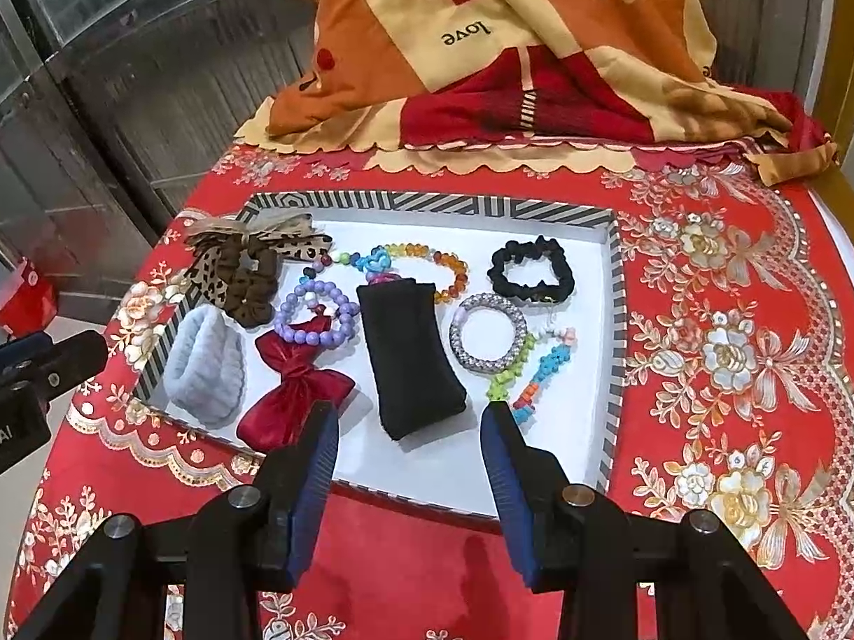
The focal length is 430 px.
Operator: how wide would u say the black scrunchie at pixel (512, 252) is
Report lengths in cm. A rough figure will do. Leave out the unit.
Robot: 6
